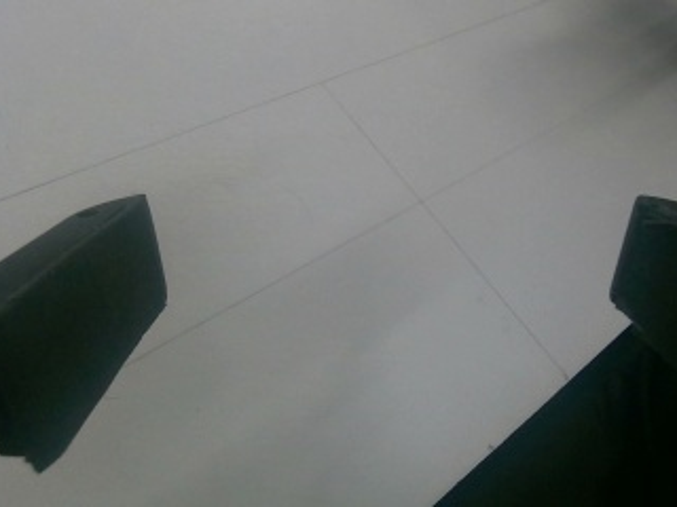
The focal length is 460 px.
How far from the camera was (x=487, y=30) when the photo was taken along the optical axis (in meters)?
0.307

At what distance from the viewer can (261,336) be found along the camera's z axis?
0.624 feet

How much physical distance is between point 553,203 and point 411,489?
0.165 meters

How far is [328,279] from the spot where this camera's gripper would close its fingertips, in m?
0.101

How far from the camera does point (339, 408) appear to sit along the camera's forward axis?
0.181 meters

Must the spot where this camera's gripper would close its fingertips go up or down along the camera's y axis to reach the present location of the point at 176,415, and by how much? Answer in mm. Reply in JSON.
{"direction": "down", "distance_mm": 65}

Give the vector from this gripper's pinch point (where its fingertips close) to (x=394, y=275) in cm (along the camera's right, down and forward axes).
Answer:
(1.7, 1.5, 10.5)

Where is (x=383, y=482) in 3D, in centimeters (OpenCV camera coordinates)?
(1.7, 8.6, 17.1)

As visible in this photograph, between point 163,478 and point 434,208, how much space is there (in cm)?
16.6

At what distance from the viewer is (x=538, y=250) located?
0.231 m

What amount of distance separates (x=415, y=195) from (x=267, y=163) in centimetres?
7.7

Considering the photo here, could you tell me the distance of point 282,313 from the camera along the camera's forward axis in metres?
0.196

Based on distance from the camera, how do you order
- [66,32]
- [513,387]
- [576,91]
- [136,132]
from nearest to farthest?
1. [513,387]
2. [136,132]
3. [66,32]
4. [576,91]

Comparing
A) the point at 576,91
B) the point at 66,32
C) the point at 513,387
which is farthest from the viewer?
the point at 576,91

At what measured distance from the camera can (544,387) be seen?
198mm

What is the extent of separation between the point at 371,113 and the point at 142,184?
126 mm

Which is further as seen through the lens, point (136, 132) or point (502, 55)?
point (502, 55)

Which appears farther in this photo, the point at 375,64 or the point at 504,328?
the point at 375,64

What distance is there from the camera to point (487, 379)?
0.196 m

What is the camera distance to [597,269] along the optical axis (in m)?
0.231

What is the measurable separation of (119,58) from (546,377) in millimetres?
267

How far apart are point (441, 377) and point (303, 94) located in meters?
0.167

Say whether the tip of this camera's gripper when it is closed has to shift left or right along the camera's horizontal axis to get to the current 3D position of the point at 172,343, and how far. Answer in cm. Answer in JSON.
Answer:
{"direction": "left", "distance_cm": 7.4}

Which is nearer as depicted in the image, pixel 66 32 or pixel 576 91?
pixel 66 32

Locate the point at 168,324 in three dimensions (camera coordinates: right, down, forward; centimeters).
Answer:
(-6.8, 2.9, 18.7)

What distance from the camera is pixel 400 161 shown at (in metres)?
0.244

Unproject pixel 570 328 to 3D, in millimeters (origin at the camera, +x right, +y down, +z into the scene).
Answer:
(110, 36, 213)
